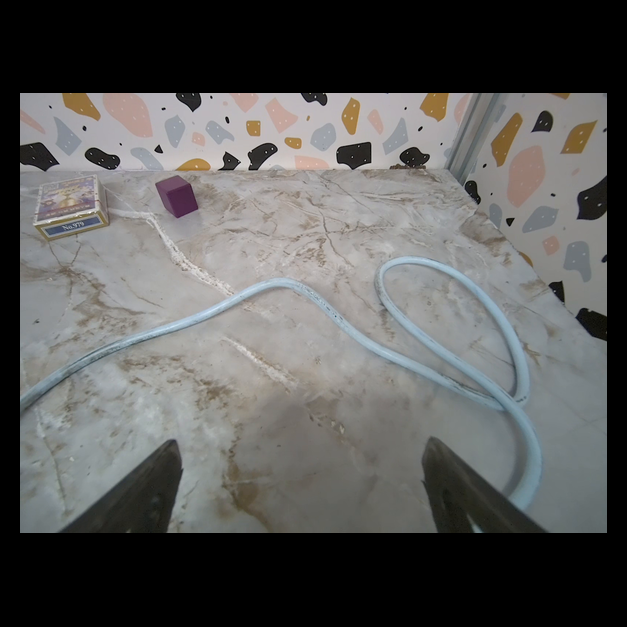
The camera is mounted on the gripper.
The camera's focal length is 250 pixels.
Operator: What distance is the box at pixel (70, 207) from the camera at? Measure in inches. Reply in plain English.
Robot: It's roughly 9.9 inches from the lens.
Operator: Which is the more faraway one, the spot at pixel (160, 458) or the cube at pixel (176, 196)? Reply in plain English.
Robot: The cube at pixel (176, 196) is the farther one.
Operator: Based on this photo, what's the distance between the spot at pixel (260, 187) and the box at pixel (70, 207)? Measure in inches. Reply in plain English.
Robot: My estimate is 8.3 inches.
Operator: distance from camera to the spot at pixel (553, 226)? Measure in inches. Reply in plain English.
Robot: Estimated at 11.3 inches.
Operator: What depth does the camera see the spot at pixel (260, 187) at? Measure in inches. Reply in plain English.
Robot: It's about 13.0 inches away.
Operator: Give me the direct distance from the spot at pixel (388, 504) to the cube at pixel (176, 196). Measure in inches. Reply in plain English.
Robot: Best guess: 12.6 inches.
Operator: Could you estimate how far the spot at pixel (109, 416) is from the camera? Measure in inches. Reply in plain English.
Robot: Close to 5.9 inches.
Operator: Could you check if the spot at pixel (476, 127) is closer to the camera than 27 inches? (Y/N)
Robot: Y
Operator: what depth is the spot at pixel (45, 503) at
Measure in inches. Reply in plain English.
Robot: Looks like 4.9 inches.
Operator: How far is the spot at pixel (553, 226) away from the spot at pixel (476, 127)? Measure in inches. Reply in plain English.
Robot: It comes to 7.1 inches.
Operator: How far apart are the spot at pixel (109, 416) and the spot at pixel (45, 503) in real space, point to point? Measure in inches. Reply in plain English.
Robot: About 1.7 inches.
